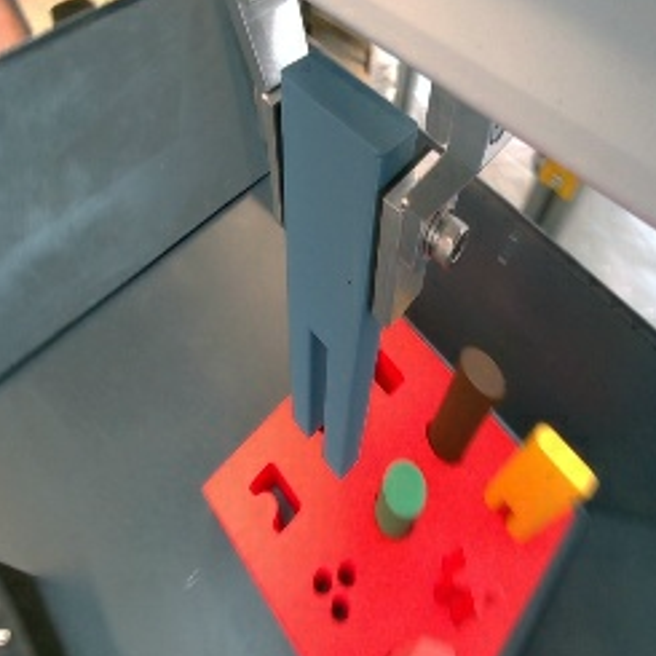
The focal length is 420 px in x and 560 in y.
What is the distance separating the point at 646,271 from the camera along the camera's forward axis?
0.41 metres

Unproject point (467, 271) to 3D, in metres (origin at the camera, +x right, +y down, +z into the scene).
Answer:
(0.142, -0.043, 0.426)

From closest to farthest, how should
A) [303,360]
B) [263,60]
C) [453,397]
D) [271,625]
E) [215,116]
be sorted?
[263,60] → [303,360] → [453,397] → [271,625] → [215,116]

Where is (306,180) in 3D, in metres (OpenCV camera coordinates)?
(-0.007, -0.035, 0.133)

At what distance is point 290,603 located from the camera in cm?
32.3

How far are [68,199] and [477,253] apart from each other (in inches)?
17.56

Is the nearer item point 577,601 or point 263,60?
point 263,60

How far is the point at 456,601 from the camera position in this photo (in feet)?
1.00

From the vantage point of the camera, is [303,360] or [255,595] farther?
[255,595]

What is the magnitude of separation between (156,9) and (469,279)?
1.457ft

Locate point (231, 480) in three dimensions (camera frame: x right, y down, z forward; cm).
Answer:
(-8.4, 9.9, 36.1)

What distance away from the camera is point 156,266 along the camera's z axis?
0.52 metres

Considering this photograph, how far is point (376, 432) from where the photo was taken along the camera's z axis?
38.4 centimetres

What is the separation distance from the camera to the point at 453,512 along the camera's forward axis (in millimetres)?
357

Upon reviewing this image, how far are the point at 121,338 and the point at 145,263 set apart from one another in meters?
0.08

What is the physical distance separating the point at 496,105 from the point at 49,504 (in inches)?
18.26

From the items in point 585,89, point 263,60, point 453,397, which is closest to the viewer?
point 585,89

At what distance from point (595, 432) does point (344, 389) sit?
0.32 metres

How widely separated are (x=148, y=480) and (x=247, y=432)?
102 millimetres

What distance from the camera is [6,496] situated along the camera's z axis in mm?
394

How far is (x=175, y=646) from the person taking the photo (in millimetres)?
350

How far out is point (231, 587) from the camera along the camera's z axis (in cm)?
37.1

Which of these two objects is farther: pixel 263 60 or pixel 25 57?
pixel 25 57
